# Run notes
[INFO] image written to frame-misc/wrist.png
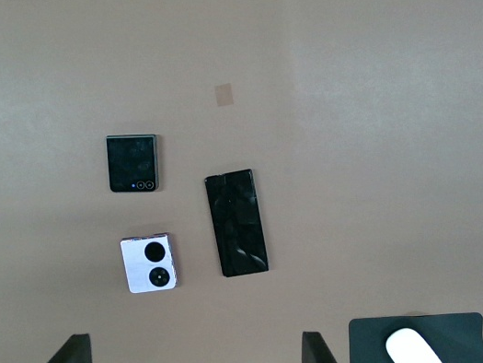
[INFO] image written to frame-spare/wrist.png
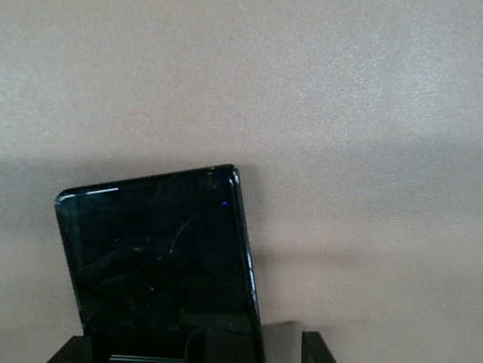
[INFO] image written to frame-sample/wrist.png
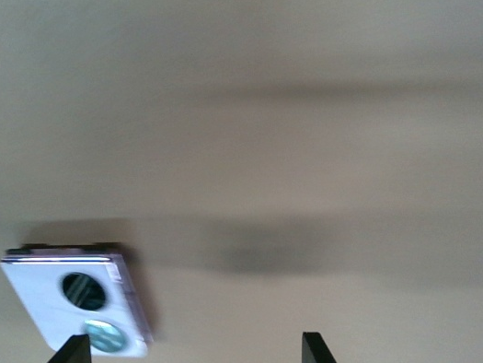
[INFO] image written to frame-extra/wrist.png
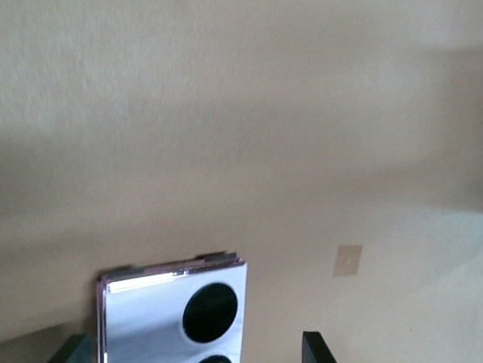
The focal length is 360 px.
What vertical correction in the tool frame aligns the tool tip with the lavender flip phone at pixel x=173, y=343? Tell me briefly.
Target offset 0.7 cm down.
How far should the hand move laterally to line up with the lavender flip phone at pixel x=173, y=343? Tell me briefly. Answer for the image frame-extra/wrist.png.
1.3 cm left, roughly.
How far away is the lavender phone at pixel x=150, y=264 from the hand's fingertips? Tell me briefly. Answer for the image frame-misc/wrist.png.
Approximately 39.5 cm.
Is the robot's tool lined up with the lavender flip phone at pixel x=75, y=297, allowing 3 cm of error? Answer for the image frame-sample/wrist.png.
No
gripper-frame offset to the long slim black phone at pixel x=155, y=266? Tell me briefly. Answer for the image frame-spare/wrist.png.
About 1.4 cm left, 4.2 cm up and 2.7 cm back.
